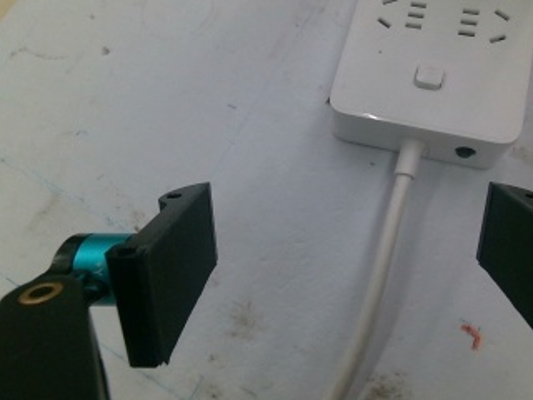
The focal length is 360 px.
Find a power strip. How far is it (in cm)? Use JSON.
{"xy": [430, 85], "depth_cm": 16.3}
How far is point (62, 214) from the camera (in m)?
0.205
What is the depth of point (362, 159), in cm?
19.1
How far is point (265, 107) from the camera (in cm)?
20.7
